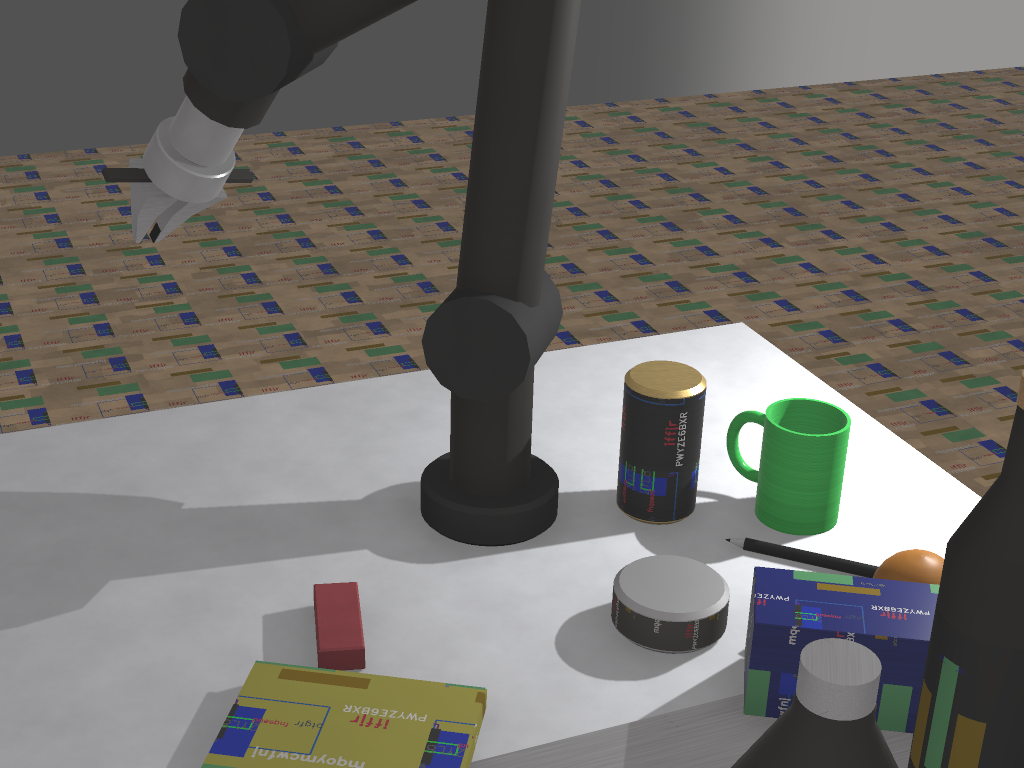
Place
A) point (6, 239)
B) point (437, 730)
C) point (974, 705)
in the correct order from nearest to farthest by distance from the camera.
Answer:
point (974, 705)
point (437, 730)
point (6, 239)

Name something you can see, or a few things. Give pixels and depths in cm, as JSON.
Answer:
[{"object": "box", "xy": [840, 614], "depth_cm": 102.9}, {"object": "block", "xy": [339, 626], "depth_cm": 109.9}]

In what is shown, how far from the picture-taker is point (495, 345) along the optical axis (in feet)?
3.83

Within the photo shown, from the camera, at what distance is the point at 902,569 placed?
3.633 feet

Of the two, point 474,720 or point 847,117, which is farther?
point 847,117

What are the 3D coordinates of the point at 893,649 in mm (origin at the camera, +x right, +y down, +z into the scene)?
(248, 173, 1011)

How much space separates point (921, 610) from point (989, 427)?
257.8cm

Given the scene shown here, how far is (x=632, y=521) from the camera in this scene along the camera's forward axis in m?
1.28

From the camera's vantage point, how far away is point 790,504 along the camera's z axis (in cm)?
125.8

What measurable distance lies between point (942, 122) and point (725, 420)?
461.1cm

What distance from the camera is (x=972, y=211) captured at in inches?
190.19

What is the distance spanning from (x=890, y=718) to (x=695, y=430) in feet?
0.99

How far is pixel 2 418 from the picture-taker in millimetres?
3384

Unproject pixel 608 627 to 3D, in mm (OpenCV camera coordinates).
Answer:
(71, 179, 1141)

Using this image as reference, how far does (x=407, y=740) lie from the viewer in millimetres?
993

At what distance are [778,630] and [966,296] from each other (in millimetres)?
3368

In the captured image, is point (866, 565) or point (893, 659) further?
point (866, 565)

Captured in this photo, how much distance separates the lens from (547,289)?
4.000 feet
